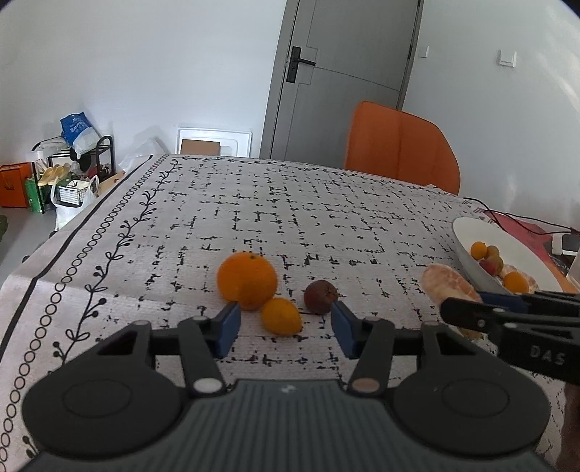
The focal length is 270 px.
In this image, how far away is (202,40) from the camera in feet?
3.940

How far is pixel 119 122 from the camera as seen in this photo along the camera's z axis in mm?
1383

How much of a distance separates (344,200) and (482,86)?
119.1 cm

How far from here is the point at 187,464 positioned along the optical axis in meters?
0.034

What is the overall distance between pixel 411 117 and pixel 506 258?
667mm

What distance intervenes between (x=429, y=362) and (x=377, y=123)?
2.616 ft

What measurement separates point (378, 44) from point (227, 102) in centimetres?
104.9

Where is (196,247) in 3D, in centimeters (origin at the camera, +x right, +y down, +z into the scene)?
(-8.1, 0.4, 23.2)

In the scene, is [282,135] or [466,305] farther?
[282,135]

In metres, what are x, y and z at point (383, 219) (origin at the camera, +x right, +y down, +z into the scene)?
(0.131, -0.032, 0.352)

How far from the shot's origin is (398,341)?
0.285 feet

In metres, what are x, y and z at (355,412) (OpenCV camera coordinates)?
(0.015, 0.037, 0.049)

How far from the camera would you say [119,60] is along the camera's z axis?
114.7 centimetres

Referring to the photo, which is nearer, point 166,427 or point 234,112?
point 166,427

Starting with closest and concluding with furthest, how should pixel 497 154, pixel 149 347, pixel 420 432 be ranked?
pixel 420 432 < pixel 149 347 < pixel 497 154

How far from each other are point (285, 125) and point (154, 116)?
0.848 m

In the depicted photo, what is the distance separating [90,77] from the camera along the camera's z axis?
1146 mm

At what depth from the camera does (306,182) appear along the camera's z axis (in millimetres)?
421

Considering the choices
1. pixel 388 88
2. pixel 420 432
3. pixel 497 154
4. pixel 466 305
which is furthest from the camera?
pixel 388 88

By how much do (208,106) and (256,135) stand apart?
36.1cm

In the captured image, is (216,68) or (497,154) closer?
(497,154)

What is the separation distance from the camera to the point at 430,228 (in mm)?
361

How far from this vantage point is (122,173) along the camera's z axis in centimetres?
152.5
